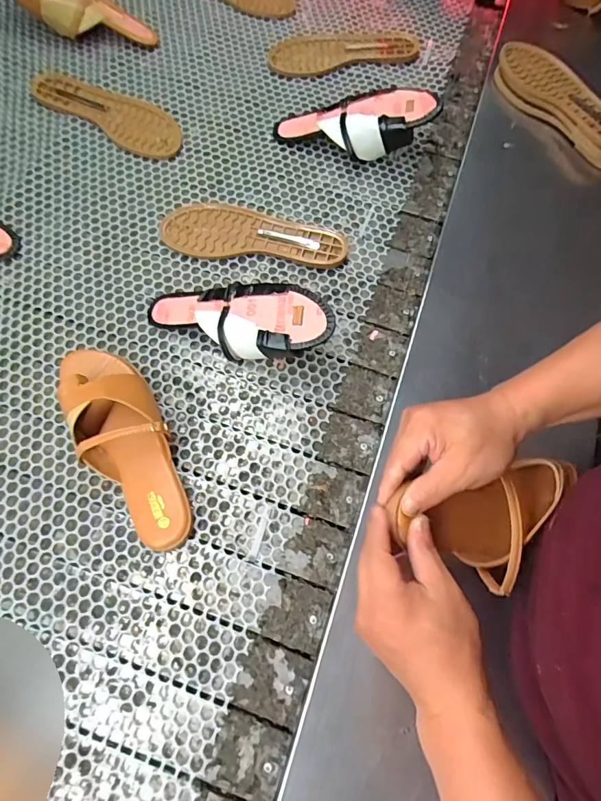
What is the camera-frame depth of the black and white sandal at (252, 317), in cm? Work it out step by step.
Edge pixels: (151, 324), (331, 310)
Real span parallel to the image plane: about 22.7 cm
Span in pixels = sqrt((331 - 151)^2 + (324 - 310)^2) = 181 px
Focal length: about 420 px
Depth = focal length * real span / span in pixels = 420 * 22.7 / 181 = 52.7 cm
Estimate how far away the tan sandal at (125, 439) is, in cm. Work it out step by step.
Edge pixels: (91, 350), (158, 551)
Real span parallel to the image plane: about 23.7 cm
Span in pixels = sqrt((158 - 91)^2 + (551 - 350)^2) = 212 px
Depth = focal length * real span / span in pixels = 420 * 23.7 / 212 = 47.0 cm
